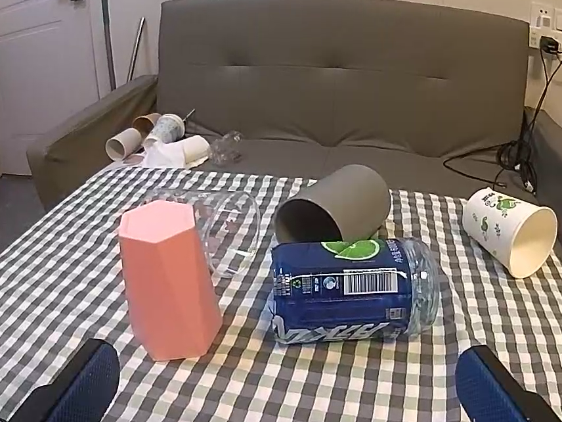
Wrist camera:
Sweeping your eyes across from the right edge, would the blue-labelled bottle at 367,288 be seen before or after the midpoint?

before

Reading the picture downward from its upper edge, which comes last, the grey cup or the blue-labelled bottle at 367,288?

the blue-labelled bottle

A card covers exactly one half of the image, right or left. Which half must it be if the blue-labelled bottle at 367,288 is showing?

left

